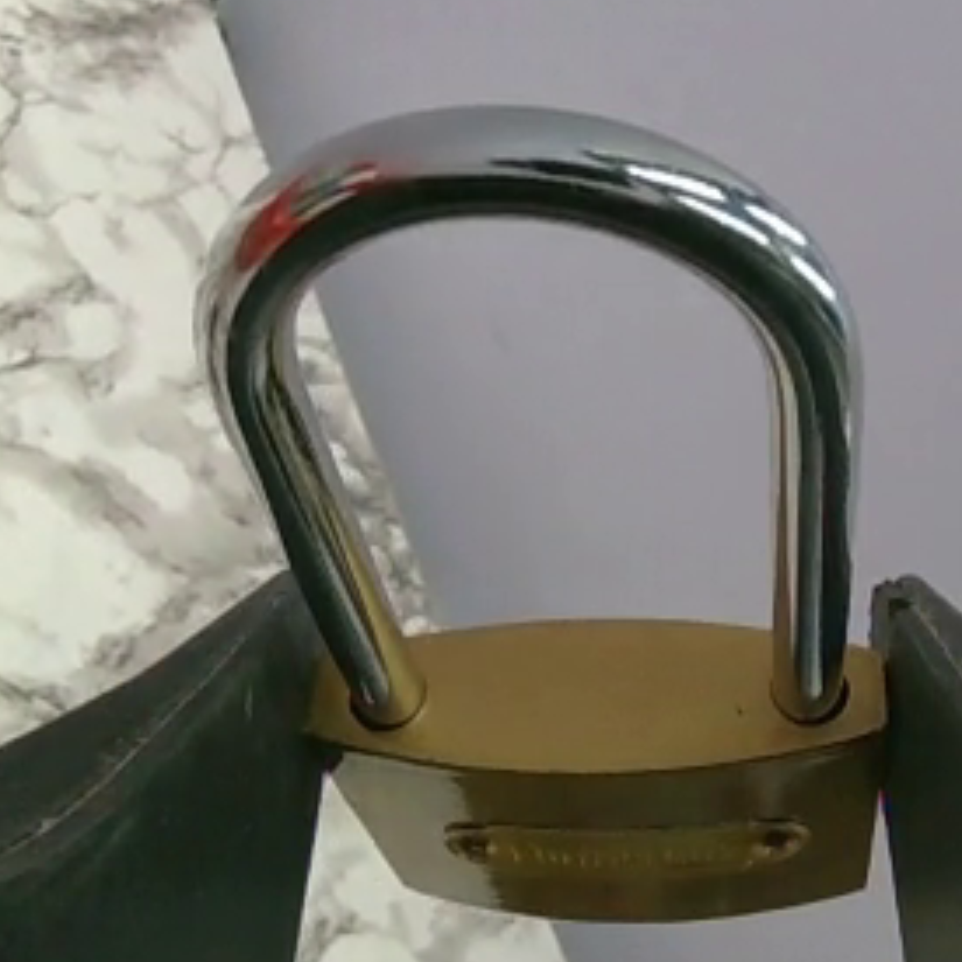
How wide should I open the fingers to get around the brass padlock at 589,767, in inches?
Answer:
Roughly 1.8 in.
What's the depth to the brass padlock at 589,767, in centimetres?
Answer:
12.2 cm or so.
